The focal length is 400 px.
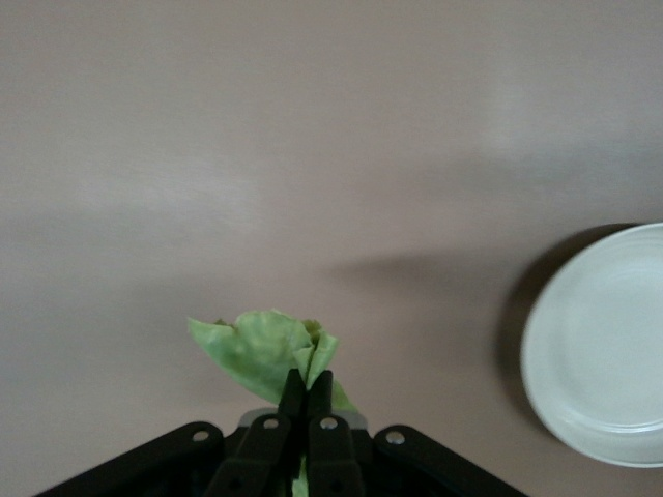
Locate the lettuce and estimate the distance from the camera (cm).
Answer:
(263, 352), 15.7 cm

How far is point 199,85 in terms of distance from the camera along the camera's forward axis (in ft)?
1.026

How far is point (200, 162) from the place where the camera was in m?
0.323

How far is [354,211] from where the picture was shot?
32.4 cm

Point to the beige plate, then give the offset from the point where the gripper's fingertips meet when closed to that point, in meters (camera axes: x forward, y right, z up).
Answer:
(607, 348), offset (0.160, 0.232, -0.015)

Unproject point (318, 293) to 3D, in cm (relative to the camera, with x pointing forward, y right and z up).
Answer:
(33.6, -1.4, -3.4)

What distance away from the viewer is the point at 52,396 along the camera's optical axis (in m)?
0.364

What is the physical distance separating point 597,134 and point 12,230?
482mm

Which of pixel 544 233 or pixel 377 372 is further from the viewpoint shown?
pixel 377 372

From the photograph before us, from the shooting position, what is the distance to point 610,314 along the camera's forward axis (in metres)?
0.319

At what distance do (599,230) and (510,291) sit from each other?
3.30 inches

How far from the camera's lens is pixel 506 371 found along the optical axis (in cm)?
34.1

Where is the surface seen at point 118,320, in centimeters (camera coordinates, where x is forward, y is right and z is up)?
(34.8, -18.9, -5.9)

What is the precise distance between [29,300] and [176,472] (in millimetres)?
339

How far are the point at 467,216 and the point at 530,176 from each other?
0.057 m

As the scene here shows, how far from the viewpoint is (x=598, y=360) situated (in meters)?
0.326

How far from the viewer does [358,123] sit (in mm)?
312

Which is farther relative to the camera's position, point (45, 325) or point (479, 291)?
point (45, 325)

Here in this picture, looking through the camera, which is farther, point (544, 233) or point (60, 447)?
point (60, 447)
